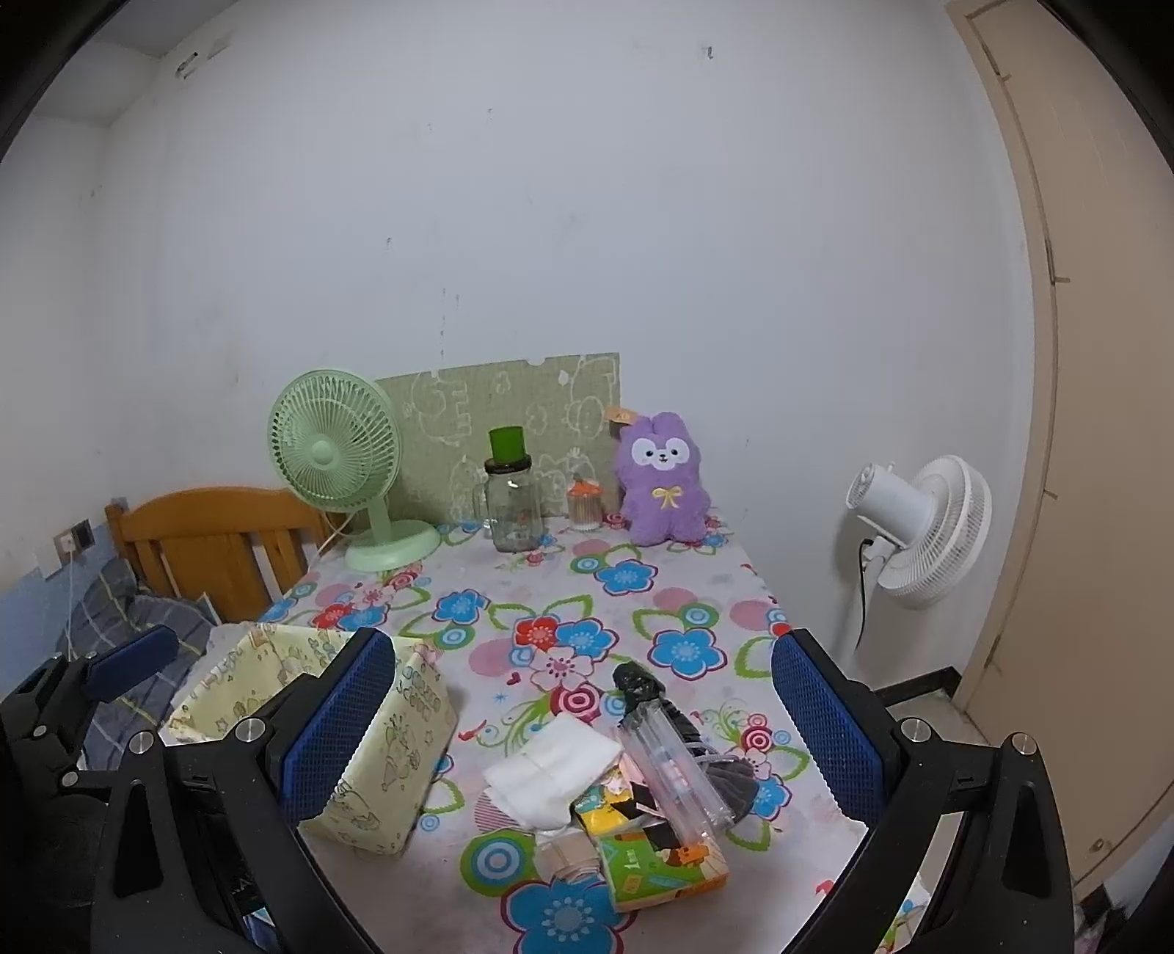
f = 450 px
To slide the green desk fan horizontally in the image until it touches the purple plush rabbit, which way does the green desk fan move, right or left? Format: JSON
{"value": "right"}
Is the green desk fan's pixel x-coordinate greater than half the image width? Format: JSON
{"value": "no"}
